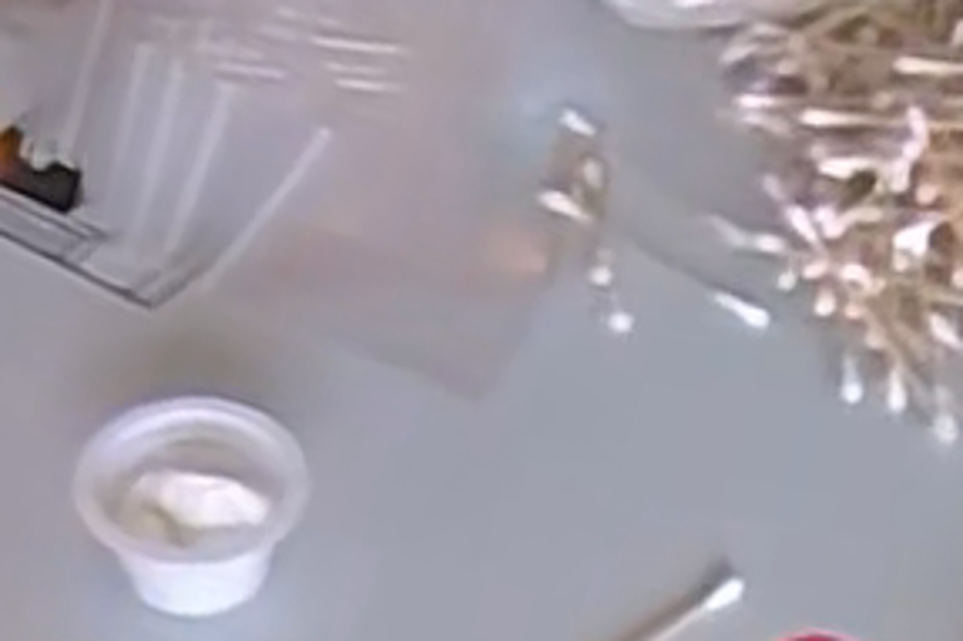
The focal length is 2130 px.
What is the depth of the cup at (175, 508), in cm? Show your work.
Opposite edges: (71, 490), (309, 490)
True size ~ 5.8 cm
Size in the image = 309 - 71 = 238 px
Depth = focal length * true size / size in the image = 2130 * 5.8 / 238 = 51.9 cm
